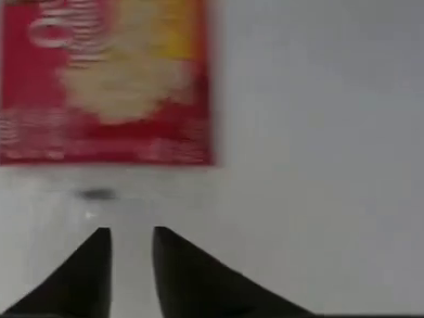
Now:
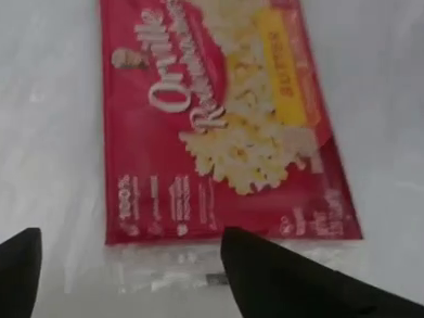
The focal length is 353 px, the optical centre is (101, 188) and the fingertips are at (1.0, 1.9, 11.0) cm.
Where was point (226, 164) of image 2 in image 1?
[97, 97]
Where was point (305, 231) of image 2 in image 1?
[169, 158]
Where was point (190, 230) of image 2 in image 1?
[65, 155]
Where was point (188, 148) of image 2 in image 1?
[62, 82]
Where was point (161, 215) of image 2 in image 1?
[39, 142]
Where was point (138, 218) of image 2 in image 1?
[19, 144]
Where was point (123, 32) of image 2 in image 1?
out of view
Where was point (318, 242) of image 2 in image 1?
[179, 167]
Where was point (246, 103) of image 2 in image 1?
[128, 37]
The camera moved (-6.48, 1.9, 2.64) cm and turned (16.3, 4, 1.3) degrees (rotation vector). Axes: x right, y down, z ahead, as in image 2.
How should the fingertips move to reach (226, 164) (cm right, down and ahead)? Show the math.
In image 1: (97, 97)
Lens distortion: small
Corrected for the turn = (97, 97) rotated by (-16.3, -4, -1.3) degrees = (72, 200)
Disparity in x = 72 - 226 = -154 px
Pixels from centre = 72 - 101 = -29 px
Depth = (focal length × move right - pixels from centre × move ahead) / disparity = (353 × (-6.48) - (-29) × 2.64) / (-154) = (-2287.44 - (-76.56)) / (-154) = -2210.88 / (-154) = 14.4 cm
Right of the camera = (x - centre x) × depth / focal length = (226 - 101) × 14.4 / 353 = 5.1 cm
Down from the camera = (y - centre y) × depth / focal length = (164 - 188) × 14.4 / 353 = -1.0 cm
Offset = (right, down, depth) - fingertips = (5.1, -1.0, 14.4) - (1.0, 1.9, 11.0) = (4.1, -2.9, 3.4) cm
Between the fingers? no
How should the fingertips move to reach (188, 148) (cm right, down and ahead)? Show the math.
In image 1: (62, 82)
Lens distortion: small
Corrected for the turn = (62, 82) rotated by (-16.3, -4, -1.3) degrees = (38, 186)
Disparity in x = 38 - 188 = -150 px
Pixels from centre = 38 - 101 = -63 px
Depth = (focal length × move right - pixels from centre × move ahead) / disparity = (353 × (-6.48) - (-63) × 2.64) / (-150) = (-2287.44 - (-166.32)) / (-150) = -2121.12 / (-150) = 14.1 cm
Right of the camera = (x - centre x) × depth / focal length = (188 - 101) × 14.1 / 353 = 3.5 cm
Down from the camera = (y - centre y) × depth / focal length = (148 - 188) × 14.1 / 353 = -1.6 cm
Offset = (right, down, depth) - fingertips = (3.5, -1.6, 14.1) - (1.0, 1.9, 11.0) = (2.5, -3.5, 3.1) cm
Between the fingers? no
